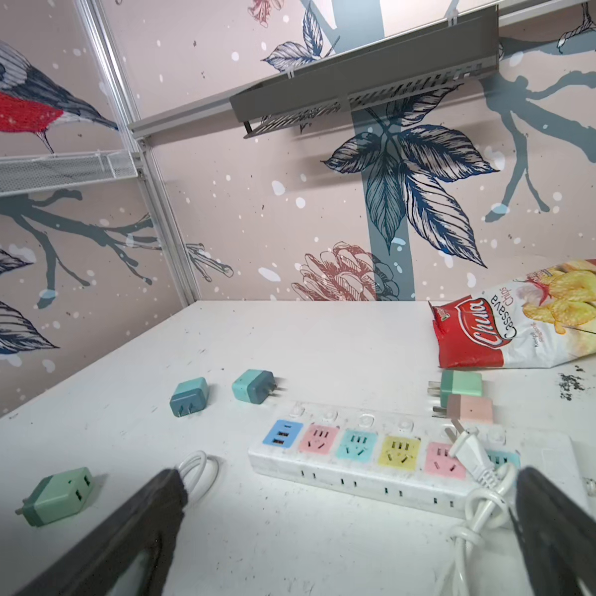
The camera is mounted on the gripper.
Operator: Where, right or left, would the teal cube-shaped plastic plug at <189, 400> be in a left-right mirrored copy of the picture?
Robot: Right
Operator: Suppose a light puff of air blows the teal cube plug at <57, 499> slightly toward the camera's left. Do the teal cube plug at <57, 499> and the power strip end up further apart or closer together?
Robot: Further apart
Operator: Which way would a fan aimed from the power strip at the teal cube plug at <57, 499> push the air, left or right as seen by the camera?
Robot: Left
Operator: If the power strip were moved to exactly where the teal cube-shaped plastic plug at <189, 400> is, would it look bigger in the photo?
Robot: No
